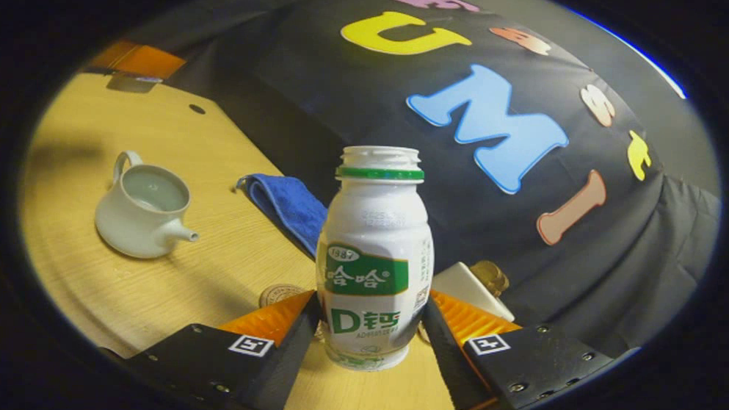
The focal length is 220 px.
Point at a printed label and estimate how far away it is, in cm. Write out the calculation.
Pixel: (365, 281)
Edge pixels: (325, 267), (408, 273)
Apparent size = √((408 − 325)² + (273 − 267)²) = 83 px
Actual size ≈ 3.9 cm
Depth = focal length × actual size ÷ apparent size = 220 × 3.9 ÷ 83 = 10.3 cm
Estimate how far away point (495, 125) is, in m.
0.418
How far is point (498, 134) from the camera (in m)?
0.423
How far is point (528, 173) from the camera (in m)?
0.429
